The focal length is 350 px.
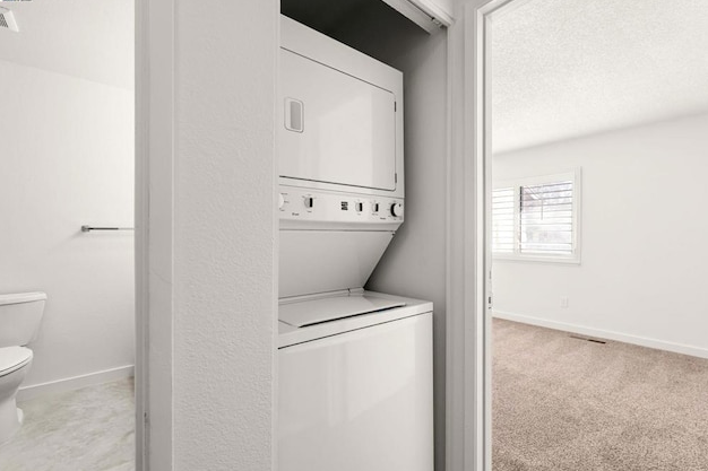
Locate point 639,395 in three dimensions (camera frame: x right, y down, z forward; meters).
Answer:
(2.20, 1.24, 2.74)

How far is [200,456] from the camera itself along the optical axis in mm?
784

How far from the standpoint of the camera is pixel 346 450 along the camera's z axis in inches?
45.5

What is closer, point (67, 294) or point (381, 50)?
point (381, 50)

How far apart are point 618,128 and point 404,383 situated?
14.1 ft

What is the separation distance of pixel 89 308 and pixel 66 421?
79cm

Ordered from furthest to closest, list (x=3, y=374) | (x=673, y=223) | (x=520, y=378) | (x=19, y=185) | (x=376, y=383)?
(x=673, y=223) > (x=520, y=378) > (x=19, y=185) > (x=3, y=374) > (x=376, y=383)

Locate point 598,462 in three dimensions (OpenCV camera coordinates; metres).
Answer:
(1.32, 1.23, 1.91)

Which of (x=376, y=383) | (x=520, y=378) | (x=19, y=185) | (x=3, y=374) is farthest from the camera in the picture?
(x=520, y=378)

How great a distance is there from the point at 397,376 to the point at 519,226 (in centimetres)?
446

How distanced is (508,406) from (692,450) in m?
0.98

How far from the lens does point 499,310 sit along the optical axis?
5.29 m

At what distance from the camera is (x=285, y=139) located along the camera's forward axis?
121cm

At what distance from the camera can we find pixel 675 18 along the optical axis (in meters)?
2.03

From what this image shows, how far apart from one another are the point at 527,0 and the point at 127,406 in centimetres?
313

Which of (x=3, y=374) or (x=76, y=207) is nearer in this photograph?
(x=3, y=374)

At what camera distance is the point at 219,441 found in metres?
0.81

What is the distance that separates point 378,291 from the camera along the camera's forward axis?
1820 mm

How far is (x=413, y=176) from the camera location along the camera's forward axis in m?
1.67

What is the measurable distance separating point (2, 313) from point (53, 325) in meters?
0.34

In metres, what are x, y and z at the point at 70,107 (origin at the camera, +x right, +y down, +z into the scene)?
(-2.03, -0.92, 2.51)

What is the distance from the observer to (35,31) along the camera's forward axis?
196 cm

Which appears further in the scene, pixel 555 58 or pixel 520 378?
pixel 520 378
